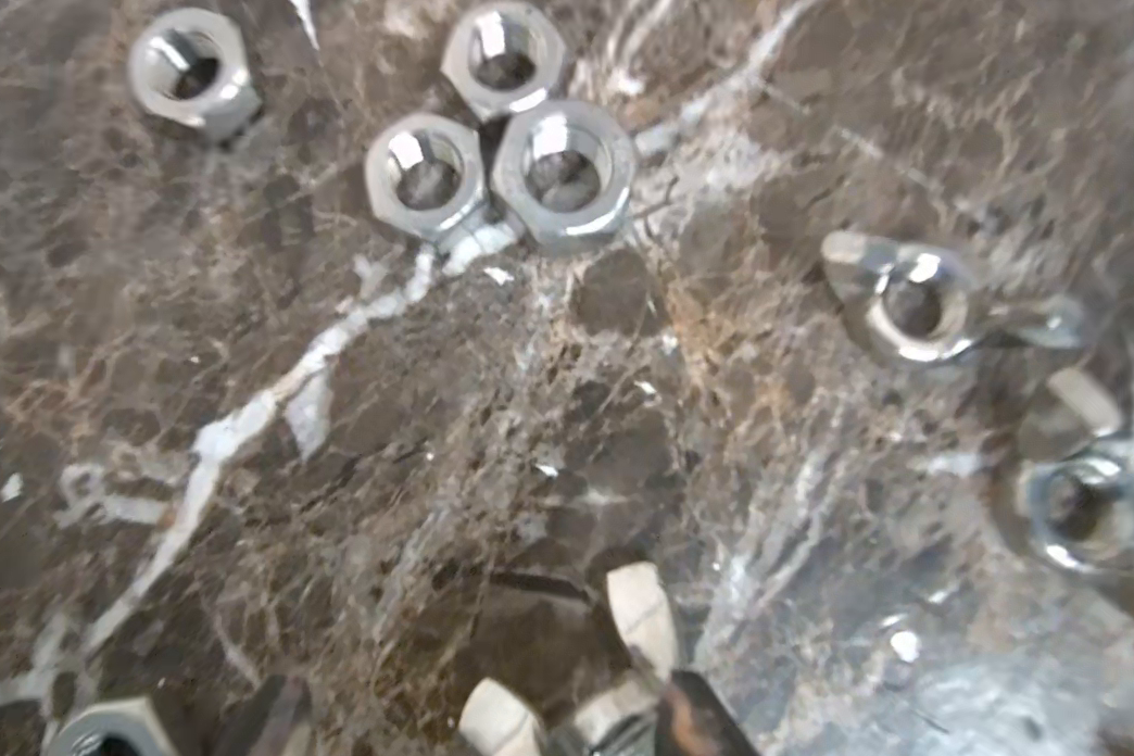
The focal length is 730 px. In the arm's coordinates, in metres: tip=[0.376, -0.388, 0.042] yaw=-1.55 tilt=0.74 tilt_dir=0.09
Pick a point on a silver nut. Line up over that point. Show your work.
Silver nut: pixel (568, 152)
Spot straight below the gripper: (495, 666)
Offset right in the picture ≈ 0.015 m
Offset up in the picture ≈ 0.085 m
Picture right, in the arm's axes = (cos(yaw), sin(yaw)) = (cos(-1.55), sin(-1.55)) = (0.021, -1.000)
Picture up, in the arm's axes = (-sin(yaw), cos(yaw)) = (1.000, 0.021)
Move = offset right × picture right + offset up × picture up = 0.015 × (0.021, -1.000) + 0.085 × (1.000, 0.021) = (0.085, -0.013) m
Target = tip + move = (0.376, -0.388) + (0.085, -0.013) = (0.461, -0.401) m
Distance to move = √(0.085² + (-0.013)²) = 0.086 m
Already lined up (within 0.02 m)? 0.086 ≥ 0.02, so no
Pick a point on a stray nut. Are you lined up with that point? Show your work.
Stray nut: pixel (503, 62)
Spot straight below the gripper: (495, 666)
Offset right in the picture ≈ 0.003 m
Offset up in the picture ≈ 0.103 m
Picture right, in the arm's axes = (cos(yaw), sin(yaw)) = (cos(-1.55), sin(-1.55)) = (0.021, -1.000)
Picture up, in the arm's axes = (-sin(yaw), cos(yaw)) = (1.000, 0.021)
Move = offset right × picture right + offset up × picture up = 0.003 × (0.021, -1.000) + 0.103 × (1.000, 0.021) = (0.103, -0.001) m
Target = tip + move = (0.376, -0.388) + (0.103, -0.001) = (0.479, -0.389) m
Distance to move = √(0.103² + (-0.001)²) = 0.103 m
Lined up (within 0.02 m)? 0.103 ≥ 0.02, so no
